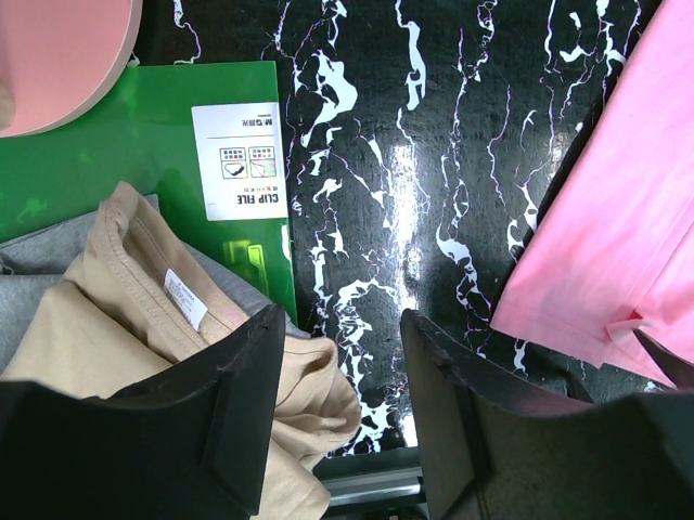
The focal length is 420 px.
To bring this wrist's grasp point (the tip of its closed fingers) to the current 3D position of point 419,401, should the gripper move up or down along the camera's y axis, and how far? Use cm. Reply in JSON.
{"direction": "down", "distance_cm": 2.0}

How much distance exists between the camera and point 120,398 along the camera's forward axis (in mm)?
69

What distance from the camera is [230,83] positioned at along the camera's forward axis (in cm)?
24.9

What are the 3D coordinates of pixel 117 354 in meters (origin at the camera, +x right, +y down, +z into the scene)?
(-0.135, 0.053, 0.245)

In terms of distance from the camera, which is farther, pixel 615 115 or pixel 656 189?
pixel 656 189

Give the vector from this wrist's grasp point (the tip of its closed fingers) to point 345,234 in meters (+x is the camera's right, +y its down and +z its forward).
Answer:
(0.000, -0.040, 0.150)

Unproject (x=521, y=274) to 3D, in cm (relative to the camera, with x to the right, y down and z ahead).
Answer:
(13.1, 0.8, 32.0)

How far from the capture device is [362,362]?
1.090 feet

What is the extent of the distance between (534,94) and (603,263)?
142mm

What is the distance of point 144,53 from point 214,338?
0.572ft

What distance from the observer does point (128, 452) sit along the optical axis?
50 mm

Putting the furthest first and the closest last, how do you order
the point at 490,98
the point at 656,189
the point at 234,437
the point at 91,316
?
the point at 656,189 > the point at 490,98 > the point at 91,316 > the point at 234,437

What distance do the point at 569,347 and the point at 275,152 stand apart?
0.275 metres

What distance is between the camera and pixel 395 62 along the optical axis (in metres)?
0.268

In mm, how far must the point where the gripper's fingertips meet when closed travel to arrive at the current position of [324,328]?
173

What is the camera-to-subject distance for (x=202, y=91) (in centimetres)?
25.0

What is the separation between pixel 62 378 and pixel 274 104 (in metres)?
0.210

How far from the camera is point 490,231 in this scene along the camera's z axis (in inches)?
12.27

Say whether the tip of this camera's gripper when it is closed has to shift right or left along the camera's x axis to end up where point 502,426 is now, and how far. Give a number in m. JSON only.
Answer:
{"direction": "right", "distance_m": 0.023}

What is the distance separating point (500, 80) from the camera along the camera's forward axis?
28.0cm

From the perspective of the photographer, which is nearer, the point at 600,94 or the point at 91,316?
the point at 91,316

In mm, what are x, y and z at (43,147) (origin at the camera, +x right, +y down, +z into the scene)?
(-186, -71, 255)

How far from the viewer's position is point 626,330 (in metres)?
0.334

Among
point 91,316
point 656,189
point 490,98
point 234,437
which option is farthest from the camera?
point 656,189

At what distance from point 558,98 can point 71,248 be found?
13.19 inches

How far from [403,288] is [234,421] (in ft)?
0.785

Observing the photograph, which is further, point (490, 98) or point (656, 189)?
point (656, 189)
